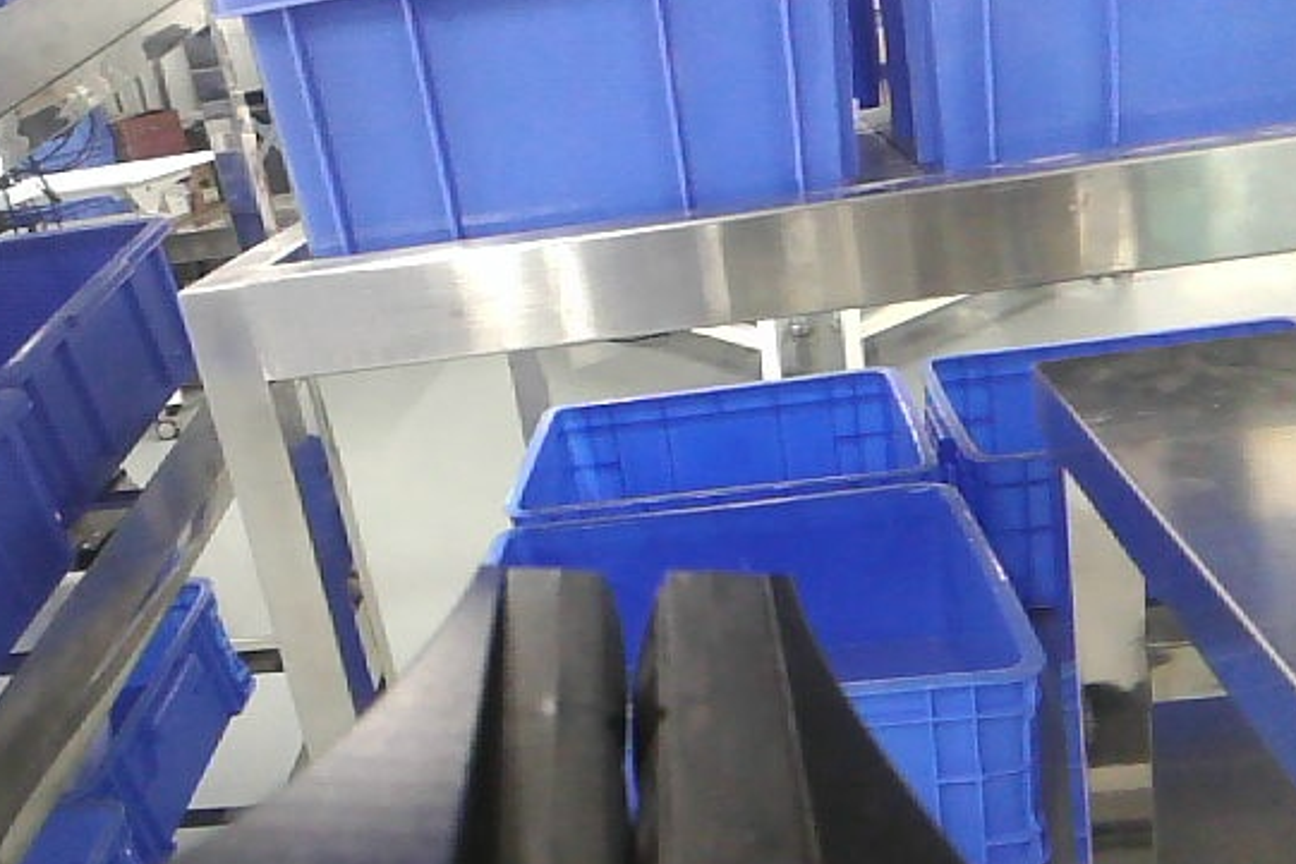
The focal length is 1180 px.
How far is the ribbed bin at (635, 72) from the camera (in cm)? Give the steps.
Physical span ≈ 31.6 cm
Edge pixels: (284, 133), (848, 36)
Apparent span = √((848 − 284)² + (133 − 36)²) = 572 px
Depth = focal length × physical span ÷ apparent span = 1180 × 31.6 ÷ 572 = 65.2 cm
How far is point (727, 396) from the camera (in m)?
1.381
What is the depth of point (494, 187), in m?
0.667
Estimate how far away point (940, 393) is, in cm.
126.5
